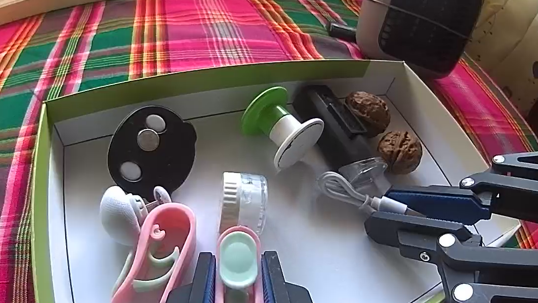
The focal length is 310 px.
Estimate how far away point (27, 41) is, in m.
0.222
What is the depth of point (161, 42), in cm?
22.4
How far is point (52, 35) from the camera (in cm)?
22.9
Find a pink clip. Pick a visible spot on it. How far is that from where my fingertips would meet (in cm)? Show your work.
Where the fingertips would meet: pixel (235, 263), depth ≈ 13.1 cm
Pink clip: pixel (168, 228), depth ≈ 12.2 cm
Ahead = object depth - fingertip depth = 12.2 - 13.1 = -0.9 cm
Right of the fingertips ≈ -2.7 cm
Down from the fingertips ≈ -1.7 cm
Total distance = sqrt(ahead^2 + right^2 + down^2) = sqrt((-0.9)^2 + (-2.7)^2 + (-1.7)^2) = 3.3 cm
